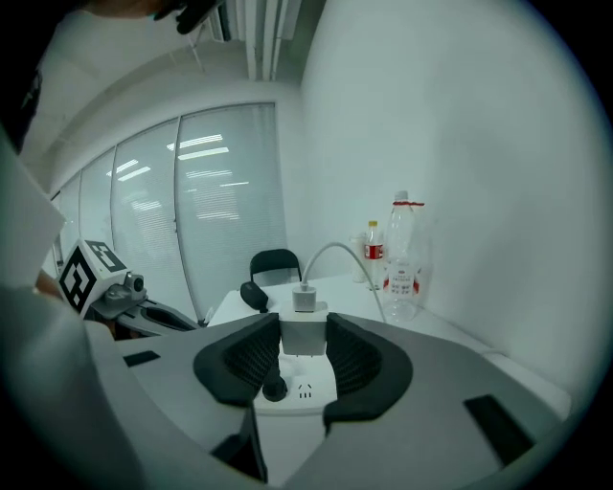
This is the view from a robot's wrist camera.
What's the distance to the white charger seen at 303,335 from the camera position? 3.8 inches
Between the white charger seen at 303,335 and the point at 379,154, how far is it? 21.6 inches
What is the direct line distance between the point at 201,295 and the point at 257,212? 42.0 inches
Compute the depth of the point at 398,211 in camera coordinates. 11.8 inches
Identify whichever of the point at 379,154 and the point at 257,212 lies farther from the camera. The point at 257,212
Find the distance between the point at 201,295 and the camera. 51.3 inches
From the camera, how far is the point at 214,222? 49.4 inches
